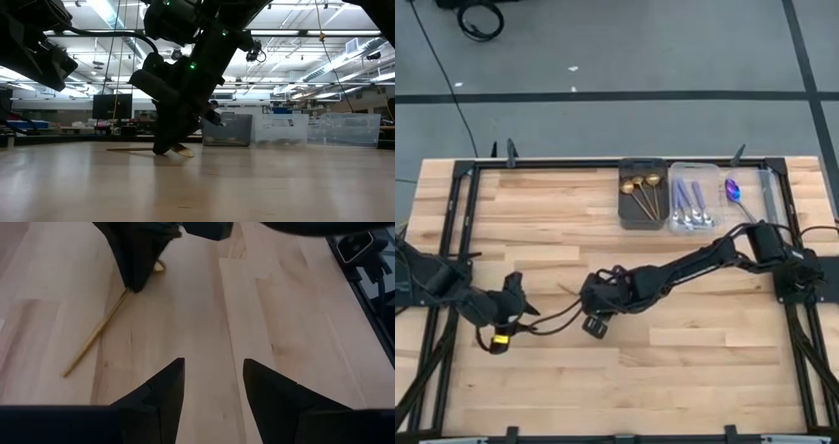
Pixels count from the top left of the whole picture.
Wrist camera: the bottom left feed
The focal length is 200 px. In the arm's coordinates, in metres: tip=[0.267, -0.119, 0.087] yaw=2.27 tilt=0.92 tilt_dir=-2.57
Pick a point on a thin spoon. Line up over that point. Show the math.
Thin spoon: pixel (98, 333)
Where the gripper would land: (194, 406)
Offset right in the picture ≈ -0.101 m
Offset up in the picture ≈ 0.068 m
Picture right, in the arm's axes = (cos(yaw), sin(yaw)) = (cos(2.27), sin(2.27)) = (-0.644, 0.765)
Picture up, in the arm's axes = (-sin(yaw), cos(yaw)) = (-0.765, -0.644)
Move = offset right · picture right + offset up · picture up = -0.101 · (-0.644, 0.765) + 0.068 · (-0.765, -0.644) = (0.013, -0.121) m
Goal = tip + move = (0.267, -0.119) + (0.013, -0.121) = (0.280, -0.240) m
Distance to move = √(0.013² + (-0.121)²) = 0.122 m
Lined up to begin with (within 0.02 m)? 0.122 ≥ 0.02, so no
